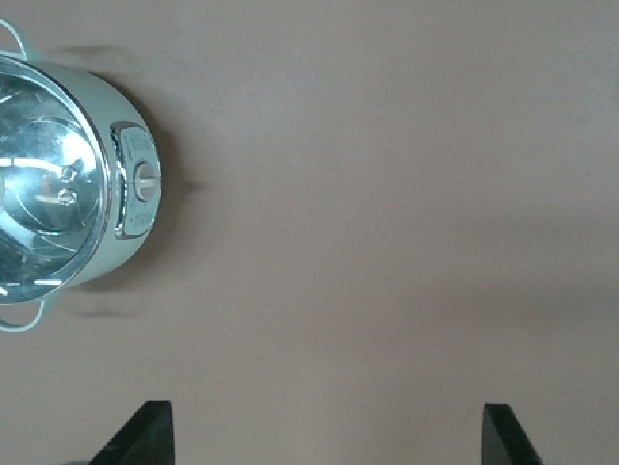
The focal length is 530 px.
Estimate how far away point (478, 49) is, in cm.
59.0
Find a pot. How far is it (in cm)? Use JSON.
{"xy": [41, 166], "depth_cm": 57.0}
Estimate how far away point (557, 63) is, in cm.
58.9
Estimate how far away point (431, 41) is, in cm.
59.1
